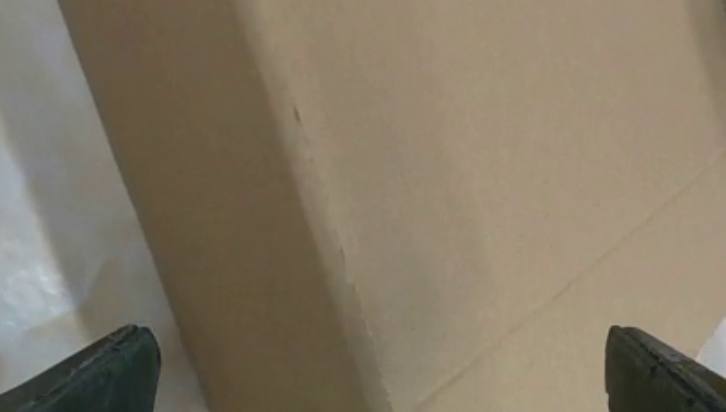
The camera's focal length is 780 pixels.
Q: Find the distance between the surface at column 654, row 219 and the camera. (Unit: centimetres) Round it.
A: 26
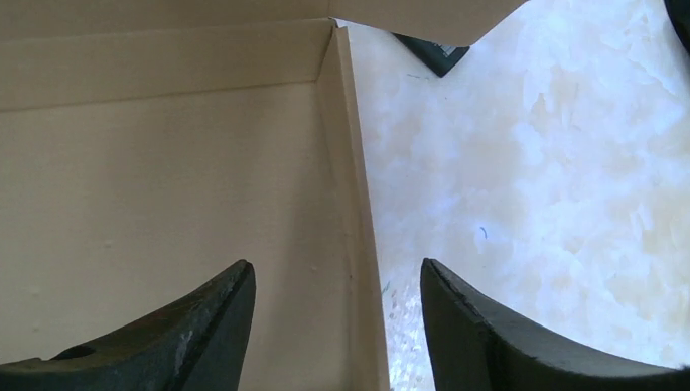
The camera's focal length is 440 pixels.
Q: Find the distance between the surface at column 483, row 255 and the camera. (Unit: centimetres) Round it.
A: 24
